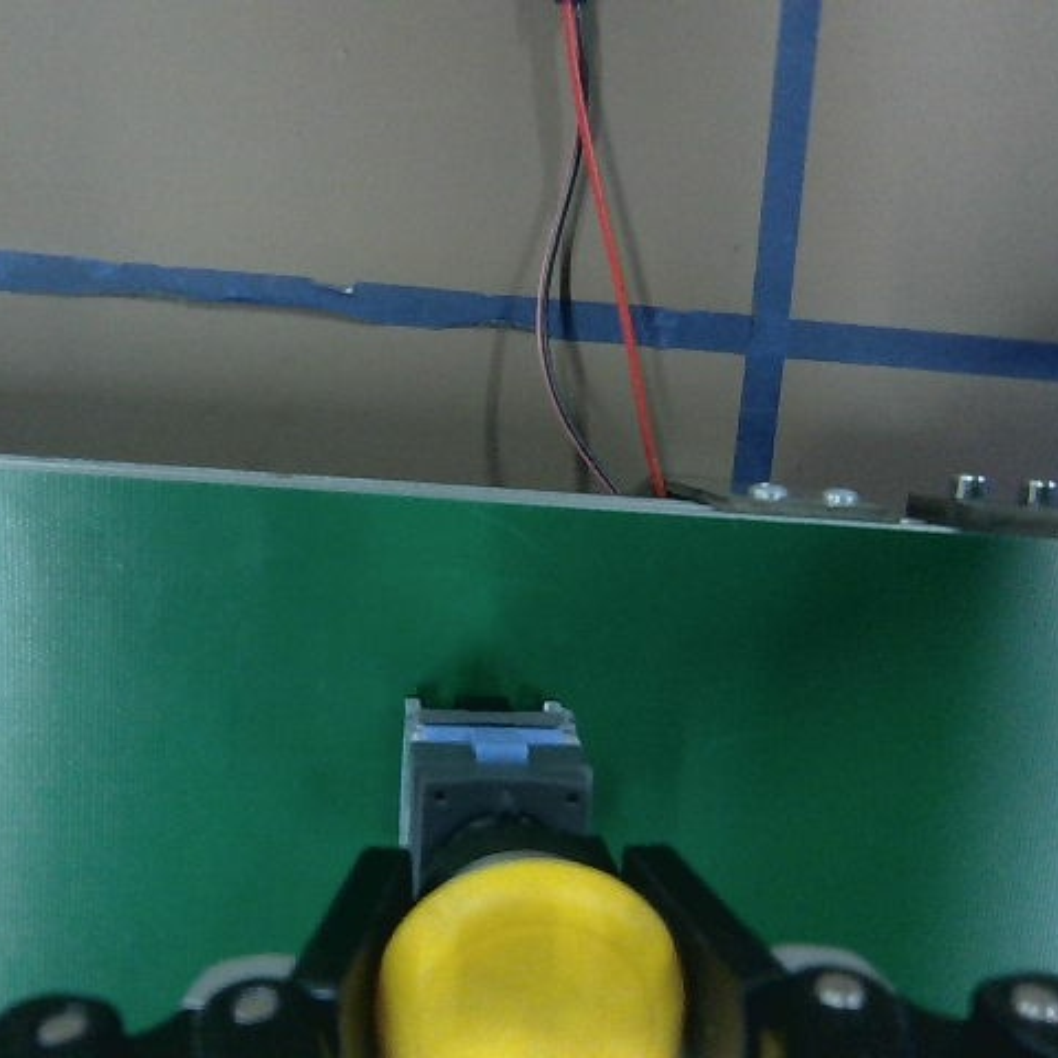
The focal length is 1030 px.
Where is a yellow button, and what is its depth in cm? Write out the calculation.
Pixel: (530, 957)
Edge pixels: (384, 958), (675, 958)
Size in pixels = 675 - 384 = 291 px
Physical size: about 3.6 cm
Depth = focal length * physical size / size in pixels = 1030 * 3.6 / 291 = 12.7 cm
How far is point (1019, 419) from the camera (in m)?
0.27
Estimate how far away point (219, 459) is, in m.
0.26
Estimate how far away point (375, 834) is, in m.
0.20
